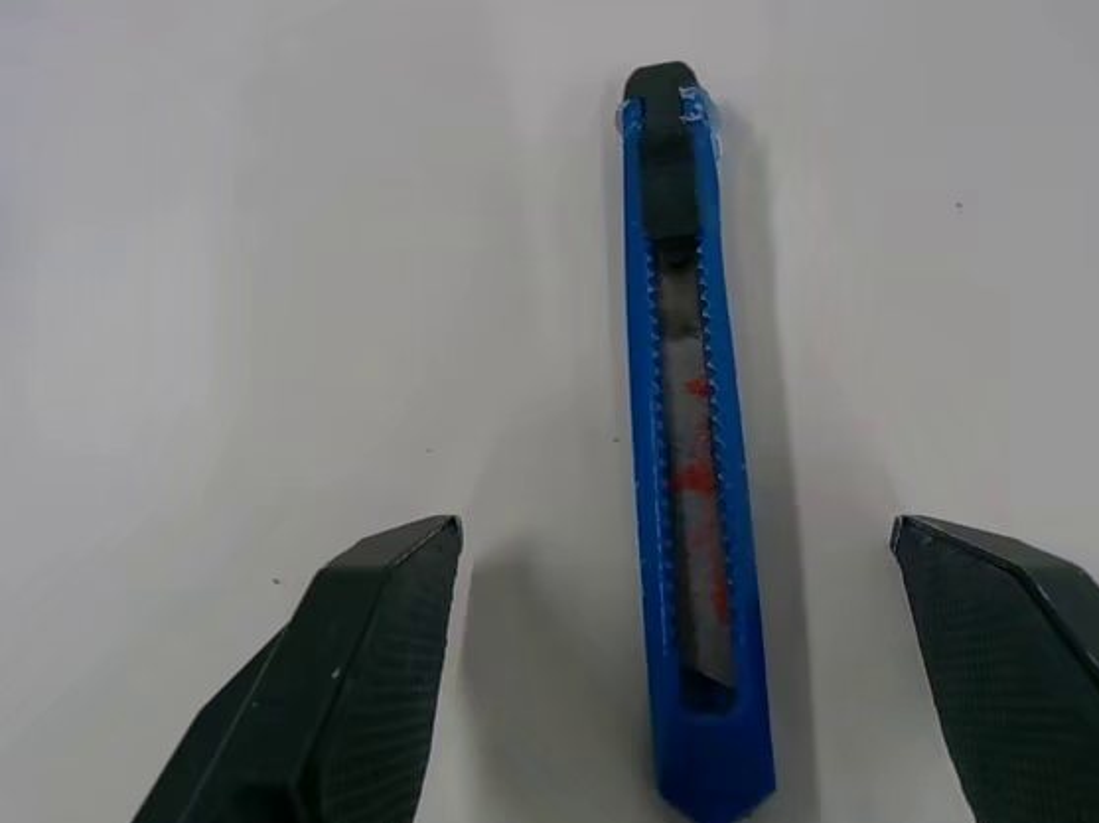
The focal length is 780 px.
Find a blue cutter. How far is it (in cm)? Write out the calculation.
Pixel: (703, 626)
Edge pixels: (635, 452), (743, 442)
Span in pixels = sqrt((743 - 635)^2 + (452 - 442)^2) = 108 px
Actual span ≈ 1.5 cm
Distance from the camera = focal length * actual span / span in pixels = 780 * 1.5 / 108 = 10.8 cm
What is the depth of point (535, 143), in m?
0.133
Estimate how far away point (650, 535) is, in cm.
10.6
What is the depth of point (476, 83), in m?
0.142
